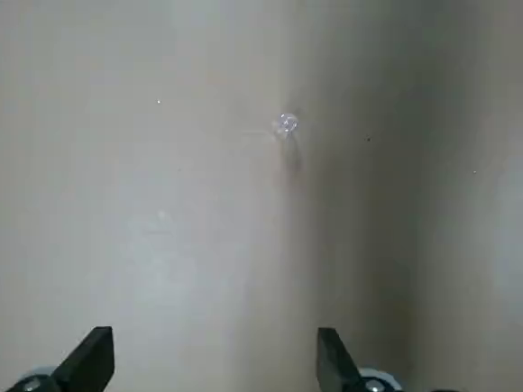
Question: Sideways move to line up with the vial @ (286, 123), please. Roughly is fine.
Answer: 79 mm to the right

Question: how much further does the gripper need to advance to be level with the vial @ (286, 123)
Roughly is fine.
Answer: approx. 412 mm

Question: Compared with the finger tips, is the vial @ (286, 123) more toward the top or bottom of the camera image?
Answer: top

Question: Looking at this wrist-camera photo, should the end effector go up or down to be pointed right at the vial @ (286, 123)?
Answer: up

